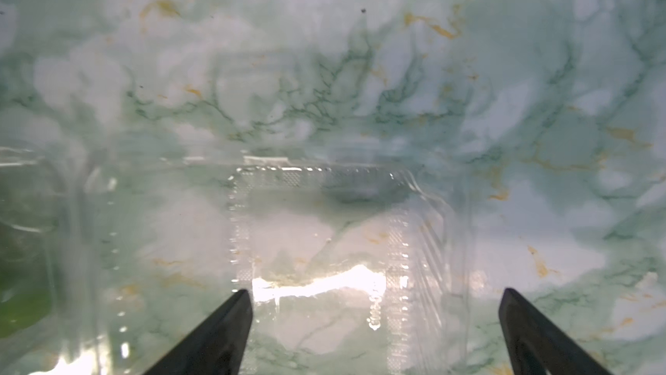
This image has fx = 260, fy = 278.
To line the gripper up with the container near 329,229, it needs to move 2.2 centimeters left.
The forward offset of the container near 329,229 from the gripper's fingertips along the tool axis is 4.5 centimeters.
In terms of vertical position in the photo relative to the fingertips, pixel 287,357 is further down.
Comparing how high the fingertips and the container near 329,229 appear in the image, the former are lower.
